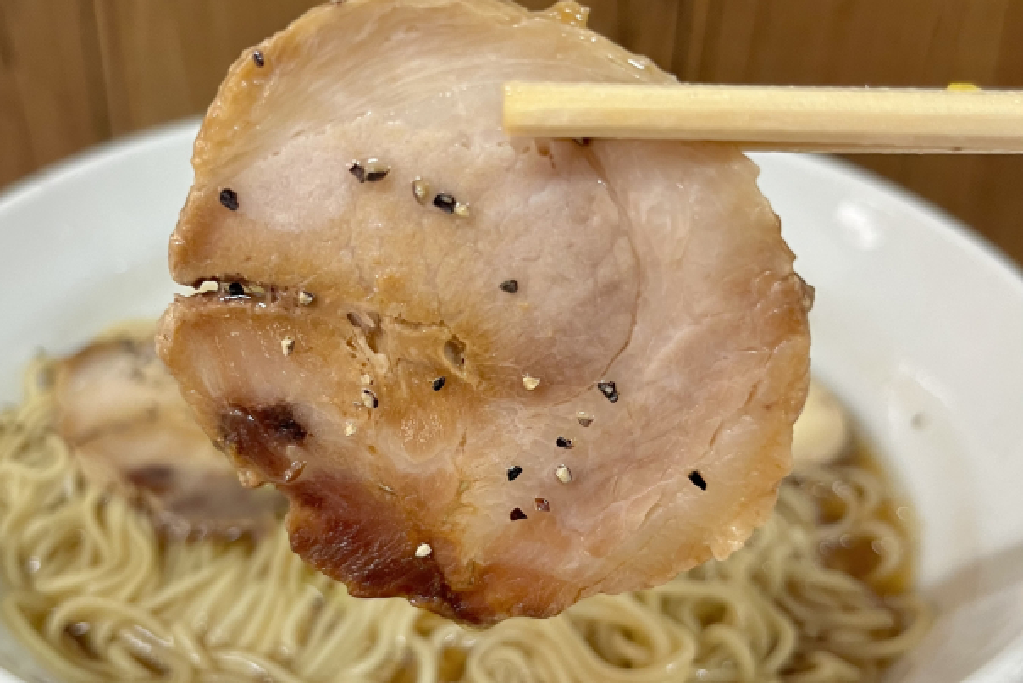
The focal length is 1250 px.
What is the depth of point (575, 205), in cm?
15.5
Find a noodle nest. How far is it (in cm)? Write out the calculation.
Position in the image: (422, 666)
Opposite edges: (9, 605), (910, 646)
Size in the image = sqrt((910 - 9)**2 + (646 - 605)**2) = 902 px
Real size ~ 15.7 cm
Distance = focal length * real size / size in the image = 1250 * 15.7 / 902 = 21.8 cm
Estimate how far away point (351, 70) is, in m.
0.160
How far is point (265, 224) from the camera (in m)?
0.163
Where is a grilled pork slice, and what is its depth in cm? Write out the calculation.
Position in the image: (478, 314)
Opposite edges: (219, 95), (747, 533)
Size in the image = sqrt((747 - 219)**2 + (533 - 95)**2) = 686 px
Real size ~ 8.9 cm
Distance = focal length * real size / size in the image = 1250 * 8.9 / 686 = 16.2 cm
